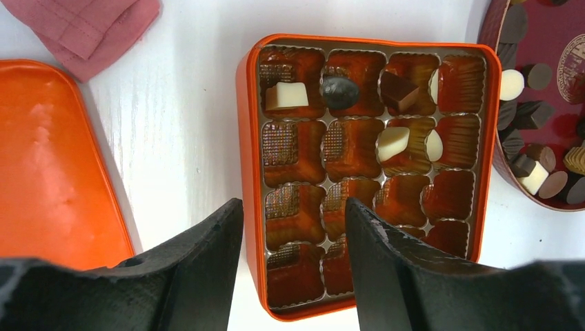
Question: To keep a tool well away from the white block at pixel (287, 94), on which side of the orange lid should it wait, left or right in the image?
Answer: left

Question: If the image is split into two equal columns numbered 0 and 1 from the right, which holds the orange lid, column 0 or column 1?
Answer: column 1

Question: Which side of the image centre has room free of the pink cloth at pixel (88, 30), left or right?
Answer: right

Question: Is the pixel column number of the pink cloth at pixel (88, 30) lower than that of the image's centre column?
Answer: yes

